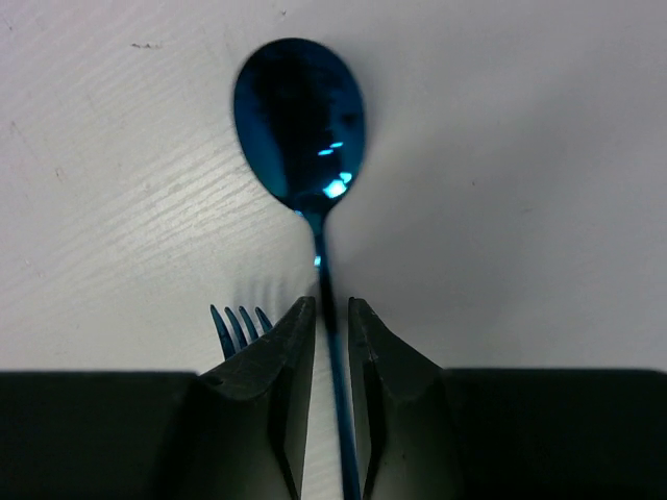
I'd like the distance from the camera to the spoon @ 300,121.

Around 12.5 cm

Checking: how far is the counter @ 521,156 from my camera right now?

Around 13.5 cm

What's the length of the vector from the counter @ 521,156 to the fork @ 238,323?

Around 11.5 cm

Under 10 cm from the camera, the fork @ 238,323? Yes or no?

No

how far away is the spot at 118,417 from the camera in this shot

Around 3.2 cm

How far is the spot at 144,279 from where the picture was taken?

Around 15.2 cm

